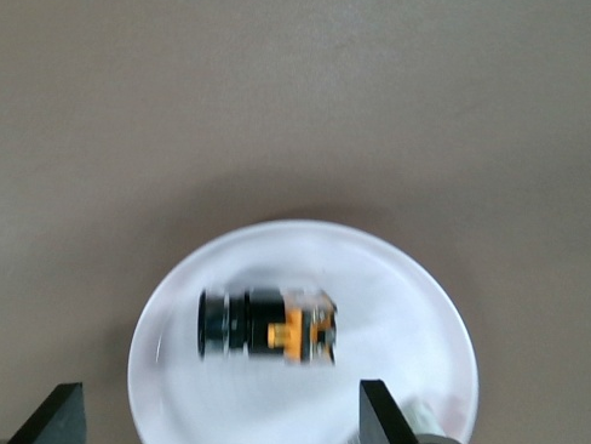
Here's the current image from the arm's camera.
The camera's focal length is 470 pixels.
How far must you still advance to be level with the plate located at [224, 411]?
10.7 centimetres
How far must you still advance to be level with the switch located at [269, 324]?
6.4 centimetres
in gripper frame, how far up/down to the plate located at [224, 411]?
6.7 centimetres down
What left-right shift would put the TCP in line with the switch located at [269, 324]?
2.0 centimetres to the right
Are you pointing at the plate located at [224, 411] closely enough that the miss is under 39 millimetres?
nope
